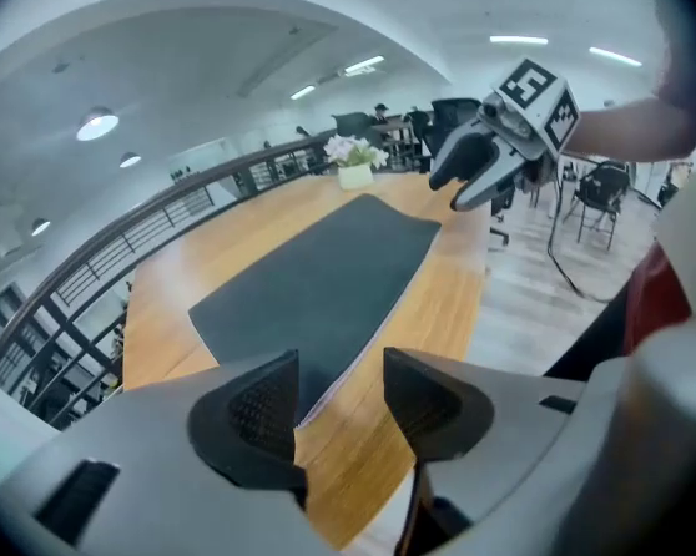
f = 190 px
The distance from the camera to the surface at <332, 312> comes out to 222 millimetres.
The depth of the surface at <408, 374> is 80 millimetres.
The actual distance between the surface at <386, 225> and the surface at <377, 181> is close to 442 millimetres.
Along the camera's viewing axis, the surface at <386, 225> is 341 millimetres out.
